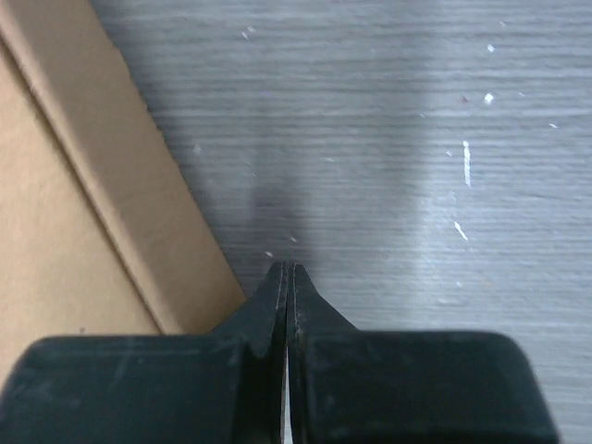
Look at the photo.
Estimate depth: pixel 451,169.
About 141 millimetres

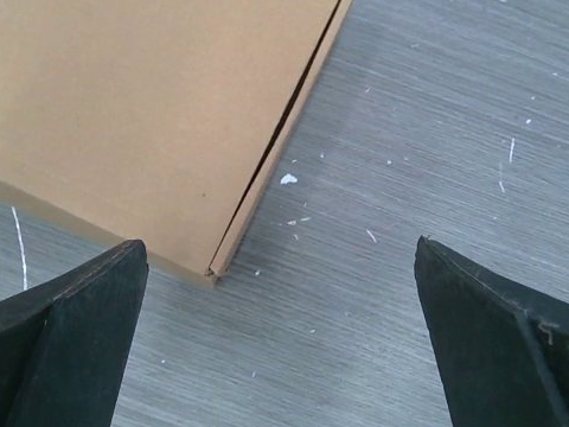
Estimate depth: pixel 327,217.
About 301 millimetres

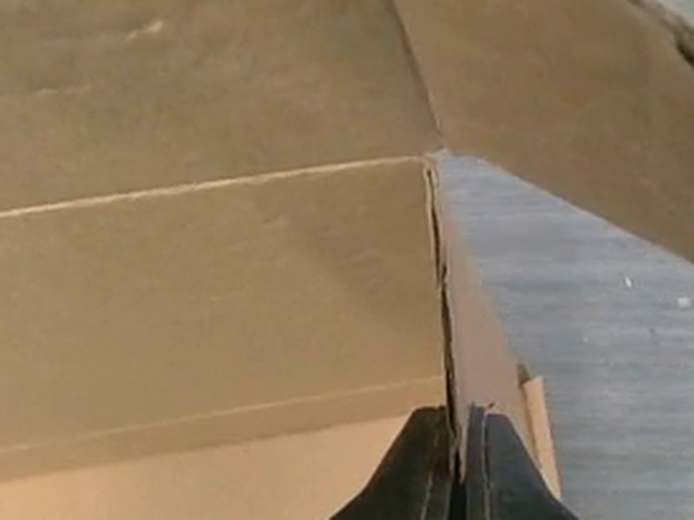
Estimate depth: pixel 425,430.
About 133 millimetres

